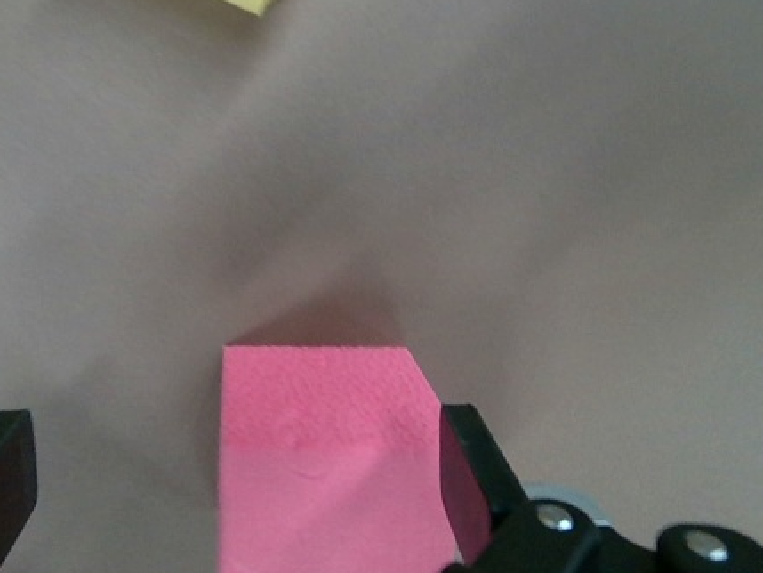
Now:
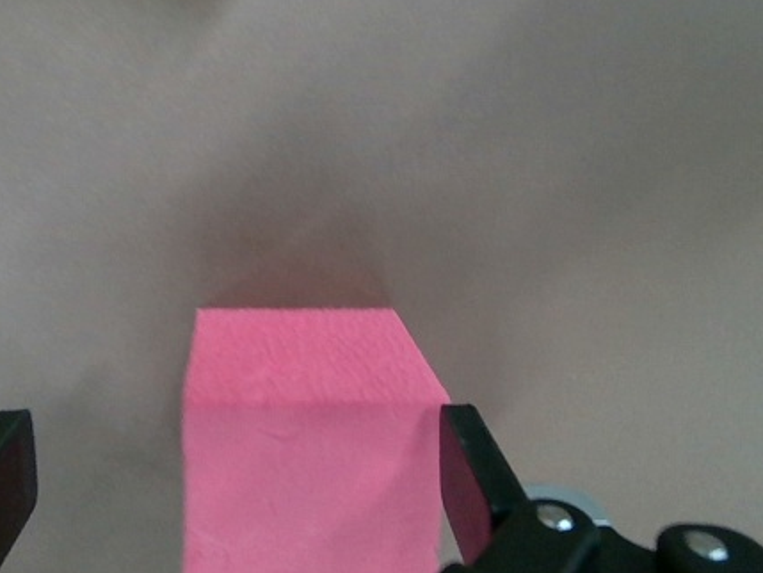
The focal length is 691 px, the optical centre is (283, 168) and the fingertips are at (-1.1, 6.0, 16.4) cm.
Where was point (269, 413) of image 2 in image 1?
[299, 454]
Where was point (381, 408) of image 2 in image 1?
[402, 450]
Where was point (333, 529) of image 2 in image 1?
[357, 561]
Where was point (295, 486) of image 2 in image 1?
[322, 521]
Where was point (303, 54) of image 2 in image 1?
[327, 109]
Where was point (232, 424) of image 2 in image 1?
[265, 464]
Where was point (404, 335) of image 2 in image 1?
[419, 376]
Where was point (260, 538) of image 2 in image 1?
[289, 568]
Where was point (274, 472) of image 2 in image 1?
[303, 508]
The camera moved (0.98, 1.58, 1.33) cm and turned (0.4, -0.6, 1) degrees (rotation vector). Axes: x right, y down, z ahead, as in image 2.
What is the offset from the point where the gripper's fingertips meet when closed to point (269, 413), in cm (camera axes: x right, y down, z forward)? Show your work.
Same point in image 1: (299, 454)
Lens distortion: small
Without the rotation = (299, 454) rotated by (-0.4, 0.6, -1) degrees = (311, 459)
Parallax in y = 459 − 413 = 46 px
Pixels from centre = 459 − 168 = 291 px
Depth = (focal length × move down − pixels from centre × move ahead) ÷ parallax = (691 × 1.58 − 291 × 1.33) ÷ 46 = (1091.78 − 387.03) ÷ 46 = 704.75 ÷ 46 = 15.3 cm
Right of the camera = (x − centre x) × depth ÷ focal length = (269 − 283) × 15.3 ÷ 691 = -0.3 cm
Down from the camera = (y − centre y) × depth ÷ focal length = (413 − 168) × 15.3 ÷ 691 = 5.4 cm
Offset = (right, down, depth) − fingertips = (-0.3, 5.4, 15.3) − (-1.1, 6.0, 16.4) = (0.8, -0.6, -1.1) cm
If I closed now, would that point be between the fingertips? yes
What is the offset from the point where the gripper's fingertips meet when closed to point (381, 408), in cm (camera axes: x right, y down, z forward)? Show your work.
Same point in image 1: (402, 450)
Lens distortion: small
Without the rotation = (402, 450) rotated by (-0.4, 0.6, -1) degrees = (415, 454)
Parallax in y = 454 − 408 = 46 px
Pixels from centre = 454 − 168 = 286 px
Depth = (focal length × move down − pixels from centre × move ahead) ÷ parallax = (691 × 1.58 − 286 × 1.33) ÷ 46 = (1091.78 − 380.38) ÷ 46 = 711.4 ÷ 46 = 15.5 cm
Right of the camera = (x − centre x) × depth ÷ focal length = (381 − 283) × 15.5 ÷ 691 = 2.2 cm
Down from the camera = (y − centre y) × depth ÷ focal length = (408 − 168) × 15.5 ÷ 691 = 5.4 cm
Offset = (right, down, depth) − fingertips = (2.2, 5.4, 15.5) − (-1.1, 6.0, 16.4) = (3.3, -0.6, -0.9) cm
If I closed now, would that point be between the fingertips? maybe
